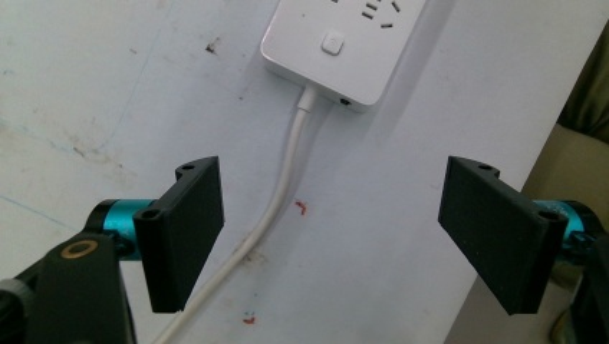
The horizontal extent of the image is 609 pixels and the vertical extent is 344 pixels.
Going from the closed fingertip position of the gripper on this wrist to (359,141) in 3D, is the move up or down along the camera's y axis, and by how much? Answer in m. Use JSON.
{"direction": "up", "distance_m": 0.025}

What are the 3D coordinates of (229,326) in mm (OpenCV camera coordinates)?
(-59, 119, 240)

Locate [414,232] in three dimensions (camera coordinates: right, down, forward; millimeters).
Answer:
(84, 46, 238)

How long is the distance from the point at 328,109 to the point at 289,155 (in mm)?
46

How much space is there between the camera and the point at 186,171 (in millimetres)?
95

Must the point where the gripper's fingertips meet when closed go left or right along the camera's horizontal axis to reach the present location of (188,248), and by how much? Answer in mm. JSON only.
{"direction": "left", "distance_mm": 40}

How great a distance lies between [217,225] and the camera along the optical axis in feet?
0.355

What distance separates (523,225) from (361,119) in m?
0.170

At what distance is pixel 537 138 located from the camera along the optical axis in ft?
0.771

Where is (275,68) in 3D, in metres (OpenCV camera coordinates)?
(-0.021, -0.072, 0.215)

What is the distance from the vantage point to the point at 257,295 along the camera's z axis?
0.239 m

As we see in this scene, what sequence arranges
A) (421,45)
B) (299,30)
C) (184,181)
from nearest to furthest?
1. (184,181)
2. (299,30)
3. (421,45)

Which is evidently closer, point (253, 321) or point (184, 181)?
point (184, 181)

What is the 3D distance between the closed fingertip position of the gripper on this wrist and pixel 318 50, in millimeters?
122

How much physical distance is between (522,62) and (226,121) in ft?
0.743

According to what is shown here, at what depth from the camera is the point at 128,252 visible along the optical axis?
7.8 centimetres

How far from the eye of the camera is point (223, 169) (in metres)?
0.235

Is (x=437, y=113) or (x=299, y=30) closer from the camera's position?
(x=299, y=30)

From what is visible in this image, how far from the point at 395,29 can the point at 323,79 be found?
0.189ft

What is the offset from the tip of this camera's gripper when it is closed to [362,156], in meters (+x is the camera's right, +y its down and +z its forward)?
(0.034, -0.013, 0.123)

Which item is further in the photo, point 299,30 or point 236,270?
point 236,270

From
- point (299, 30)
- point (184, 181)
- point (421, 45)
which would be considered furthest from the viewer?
point (421, 45)

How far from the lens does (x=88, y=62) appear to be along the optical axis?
0.759 feet

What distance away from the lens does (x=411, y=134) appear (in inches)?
9.22

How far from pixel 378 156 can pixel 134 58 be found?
197 millimetres

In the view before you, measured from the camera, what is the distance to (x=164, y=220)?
0.070 meters

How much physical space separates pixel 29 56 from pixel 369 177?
27.0cm
